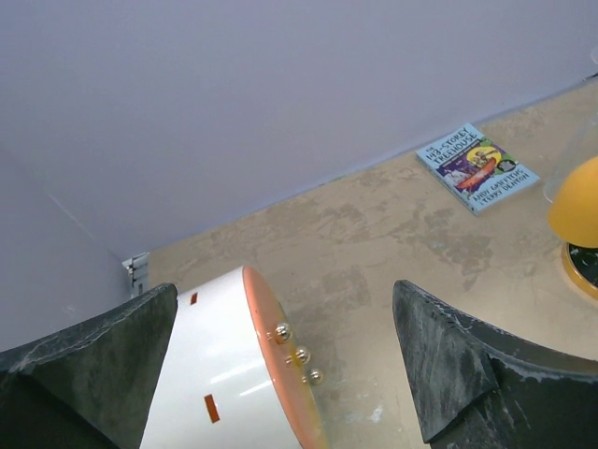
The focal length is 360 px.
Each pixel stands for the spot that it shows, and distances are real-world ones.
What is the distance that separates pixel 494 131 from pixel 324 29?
1.448 ft

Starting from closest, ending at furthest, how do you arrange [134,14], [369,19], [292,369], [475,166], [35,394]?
[35,394], [292,369], [134,14], [369,19], [475,166]

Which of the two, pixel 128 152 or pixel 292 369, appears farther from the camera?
pixel 128 152

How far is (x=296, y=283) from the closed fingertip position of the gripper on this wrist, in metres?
0.504

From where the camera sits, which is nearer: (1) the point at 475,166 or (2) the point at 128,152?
(2) the point at 128,152

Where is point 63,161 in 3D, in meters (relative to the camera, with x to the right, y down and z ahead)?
(-0.397, -0.109, 0.594)

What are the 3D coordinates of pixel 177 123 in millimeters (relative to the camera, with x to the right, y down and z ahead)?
(-214, -177, 612)

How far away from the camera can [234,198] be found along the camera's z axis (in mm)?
758

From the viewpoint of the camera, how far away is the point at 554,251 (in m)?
0.580

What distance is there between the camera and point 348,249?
0.670m

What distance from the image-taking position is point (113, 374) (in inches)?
3.80

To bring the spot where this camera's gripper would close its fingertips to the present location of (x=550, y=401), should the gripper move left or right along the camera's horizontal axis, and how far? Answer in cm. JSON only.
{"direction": "right", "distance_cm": 4.7}

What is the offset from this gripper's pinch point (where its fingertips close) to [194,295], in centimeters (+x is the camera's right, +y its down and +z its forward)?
(-10.6, 4.6, 23.4)

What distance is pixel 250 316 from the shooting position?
13.17 inches

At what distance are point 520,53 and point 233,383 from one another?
0.821 metres

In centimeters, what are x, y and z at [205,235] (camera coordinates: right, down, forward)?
(-20.9, 1.6, 77.1)

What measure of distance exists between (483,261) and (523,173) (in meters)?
0.200

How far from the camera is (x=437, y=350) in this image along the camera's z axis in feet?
0.330

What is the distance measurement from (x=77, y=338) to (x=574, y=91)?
103.0 cm

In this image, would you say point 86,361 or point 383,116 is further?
point 383,116

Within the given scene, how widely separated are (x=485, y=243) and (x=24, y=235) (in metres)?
0.722

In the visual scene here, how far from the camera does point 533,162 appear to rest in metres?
0.704

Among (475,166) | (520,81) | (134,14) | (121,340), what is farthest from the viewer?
(520,81)

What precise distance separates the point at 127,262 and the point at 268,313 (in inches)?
20.89

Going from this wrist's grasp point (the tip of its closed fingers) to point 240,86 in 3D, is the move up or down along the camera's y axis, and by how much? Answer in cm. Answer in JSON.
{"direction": "up", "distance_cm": 26.0}

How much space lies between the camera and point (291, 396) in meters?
0.316

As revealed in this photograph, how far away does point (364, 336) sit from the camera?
562mm
